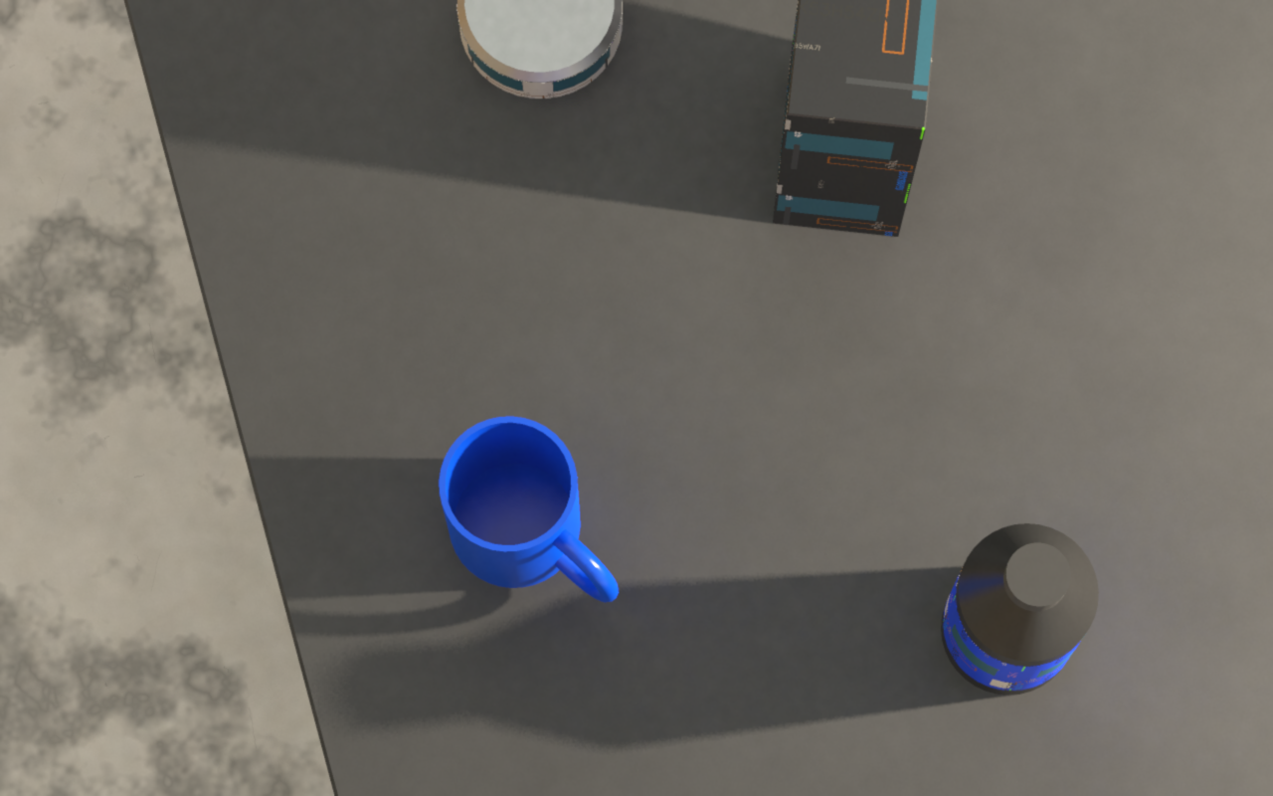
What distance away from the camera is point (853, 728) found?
1794 mm

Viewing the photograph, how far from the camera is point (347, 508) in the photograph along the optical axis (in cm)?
182.1

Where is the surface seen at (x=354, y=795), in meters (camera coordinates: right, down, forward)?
(-0.140, 0.197, 1.786)

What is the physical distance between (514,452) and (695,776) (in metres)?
0.185

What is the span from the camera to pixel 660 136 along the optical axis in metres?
1.868

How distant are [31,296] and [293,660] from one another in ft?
1.069

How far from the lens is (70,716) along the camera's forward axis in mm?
2496

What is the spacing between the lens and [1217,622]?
1.807m

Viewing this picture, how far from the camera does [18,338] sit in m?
2.561

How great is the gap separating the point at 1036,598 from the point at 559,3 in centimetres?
41.4

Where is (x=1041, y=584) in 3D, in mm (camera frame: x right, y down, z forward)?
(187, 86, 1665)

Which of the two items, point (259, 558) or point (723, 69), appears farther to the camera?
point (259, 558)

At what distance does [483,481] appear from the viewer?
1.820 metres

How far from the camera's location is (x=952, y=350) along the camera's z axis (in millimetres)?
1841

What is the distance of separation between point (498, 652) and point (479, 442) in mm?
115

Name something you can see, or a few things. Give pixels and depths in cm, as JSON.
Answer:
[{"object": "bottle", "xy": [1018, 609], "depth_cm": 168.1}, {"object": "box", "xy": [854, 113], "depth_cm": 168.3}]
